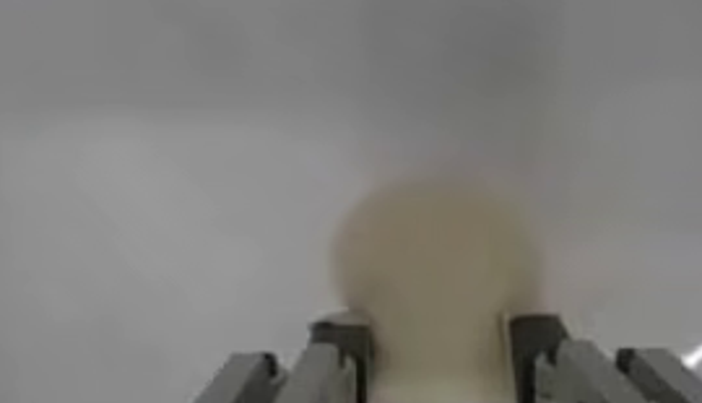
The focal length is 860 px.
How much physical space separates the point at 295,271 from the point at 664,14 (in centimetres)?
14.1

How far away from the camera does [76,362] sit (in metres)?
0.26

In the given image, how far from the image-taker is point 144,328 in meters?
0.26

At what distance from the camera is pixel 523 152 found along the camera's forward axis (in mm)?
267

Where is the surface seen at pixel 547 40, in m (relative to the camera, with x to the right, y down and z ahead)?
(0.061, -0.050, 0.261)

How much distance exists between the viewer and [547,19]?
26.0cm

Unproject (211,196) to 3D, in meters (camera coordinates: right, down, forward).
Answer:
(-0.041, -0.002, 0.257)

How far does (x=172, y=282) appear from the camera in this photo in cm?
26.0

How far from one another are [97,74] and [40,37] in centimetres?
1.8

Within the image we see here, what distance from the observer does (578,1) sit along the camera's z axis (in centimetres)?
26.0

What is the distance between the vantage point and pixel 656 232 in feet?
0.91

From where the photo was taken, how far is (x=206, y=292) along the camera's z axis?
262mm

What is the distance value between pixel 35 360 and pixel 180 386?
0.04 metres

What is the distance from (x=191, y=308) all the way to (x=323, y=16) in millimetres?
95

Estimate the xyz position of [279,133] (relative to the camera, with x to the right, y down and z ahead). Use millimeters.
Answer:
(-21, -20, 257)

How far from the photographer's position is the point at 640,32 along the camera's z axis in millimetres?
264

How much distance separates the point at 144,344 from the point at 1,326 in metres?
0.04

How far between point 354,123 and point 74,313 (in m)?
0.10
